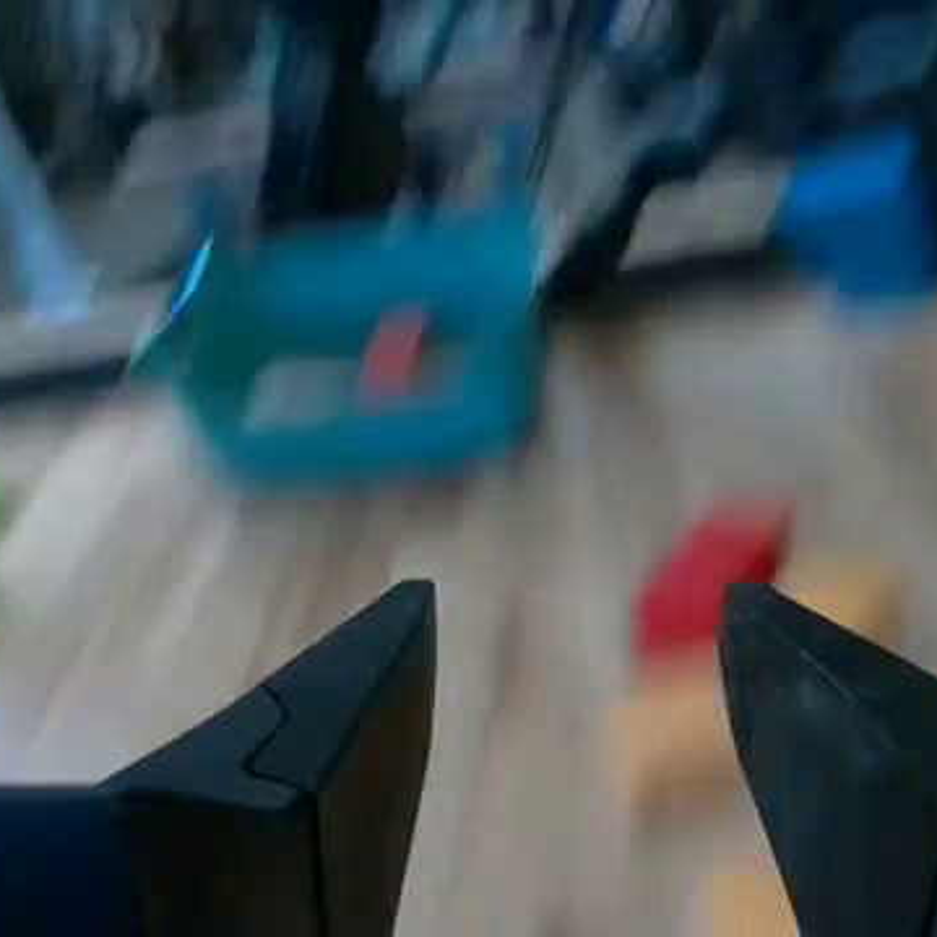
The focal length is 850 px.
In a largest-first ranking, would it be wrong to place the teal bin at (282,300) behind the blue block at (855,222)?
yes
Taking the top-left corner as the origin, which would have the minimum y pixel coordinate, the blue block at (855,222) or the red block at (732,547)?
the blue block
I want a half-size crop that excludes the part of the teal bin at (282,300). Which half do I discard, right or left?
left
